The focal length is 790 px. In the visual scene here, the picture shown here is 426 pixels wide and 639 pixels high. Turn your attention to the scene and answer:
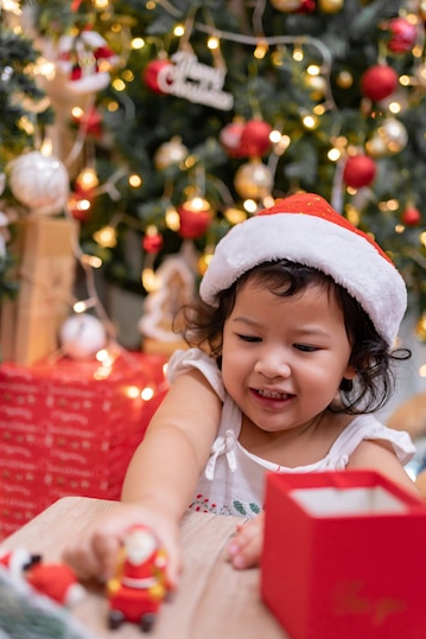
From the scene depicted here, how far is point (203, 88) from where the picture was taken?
7.18 ft

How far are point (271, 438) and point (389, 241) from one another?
4.55 ft

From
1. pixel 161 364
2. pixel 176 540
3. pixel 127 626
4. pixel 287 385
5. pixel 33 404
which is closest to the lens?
pixel 127 626

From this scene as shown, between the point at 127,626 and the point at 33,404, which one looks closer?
the point at 127,626

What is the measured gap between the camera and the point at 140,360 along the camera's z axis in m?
2.12

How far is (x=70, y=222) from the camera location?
205cm

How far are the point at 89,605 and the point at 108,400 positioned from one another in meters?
1.24

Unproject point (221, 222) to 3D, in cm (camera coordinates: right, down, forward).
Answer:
(2, -28, 226)

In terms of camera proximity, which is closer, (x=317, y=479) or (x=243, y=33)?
(x=317, y=479)

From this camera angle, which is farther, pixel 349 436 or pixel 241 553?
pixel 349 436

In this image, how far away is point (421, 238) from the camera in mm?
2543

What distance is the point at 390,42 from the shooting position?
2.31 meters

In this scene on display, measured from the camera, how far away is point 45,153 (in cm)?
184

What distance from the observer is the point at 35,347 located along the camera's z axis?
1954 millimetres

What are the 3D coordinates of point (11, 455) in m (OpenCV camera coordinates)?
(-0.47, 0.32, 1.85)

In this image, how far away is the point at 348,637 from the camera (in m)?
0.54

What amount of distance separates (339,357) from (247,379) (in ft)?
0.44

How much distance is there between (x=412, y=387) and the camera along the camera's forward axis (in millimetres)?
2875

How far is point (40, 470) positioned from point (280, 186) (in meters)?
1.15

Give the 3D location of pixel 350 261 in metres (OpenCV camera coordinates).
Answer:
(0.18, -0.08, 1.05)

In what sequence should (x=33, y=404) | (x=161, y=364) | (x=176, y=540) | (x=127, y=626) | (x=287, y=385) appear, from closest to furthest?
(x=127, y=626) → (x=176, y=540) → (x=287, y=385) → (x=33, y=404) → (x=161, y=364)

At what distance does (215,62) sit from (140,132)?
0.31 m

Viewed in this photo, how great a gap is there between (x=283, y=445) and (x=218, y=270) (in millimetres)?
279
